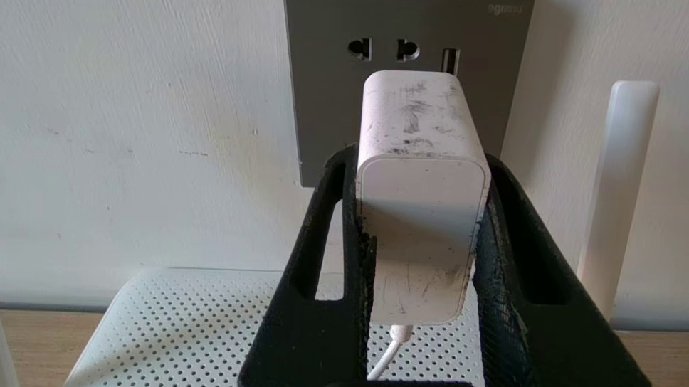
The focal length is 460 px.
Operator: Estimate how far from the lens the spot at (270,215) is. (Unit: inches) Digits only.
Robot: 9.7
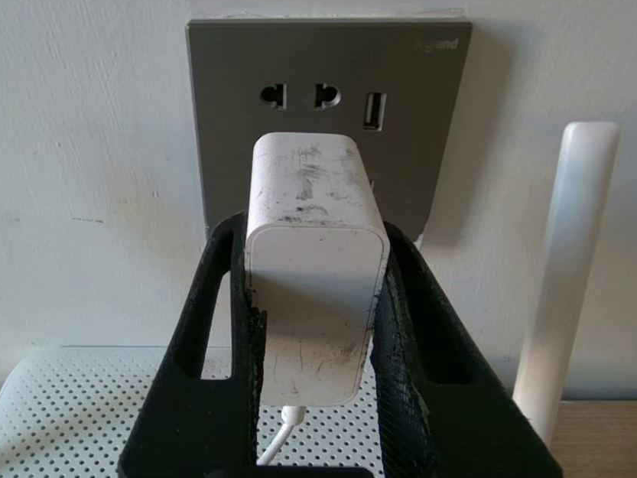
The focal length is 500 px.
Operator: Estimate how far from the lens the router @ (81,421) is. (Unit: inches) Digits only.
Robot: 8.5
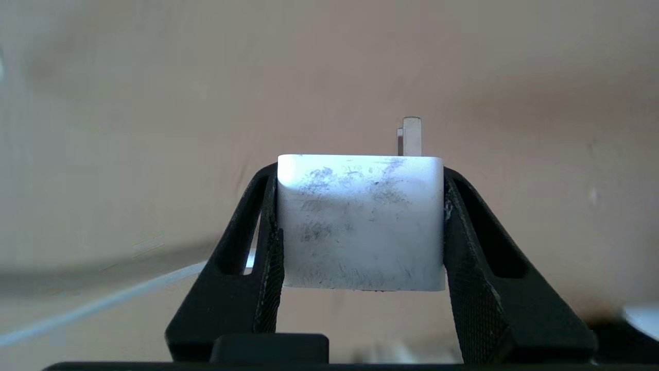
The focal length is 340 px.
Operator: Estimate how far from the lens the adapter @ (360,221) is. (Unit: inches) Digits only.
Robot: 4.4
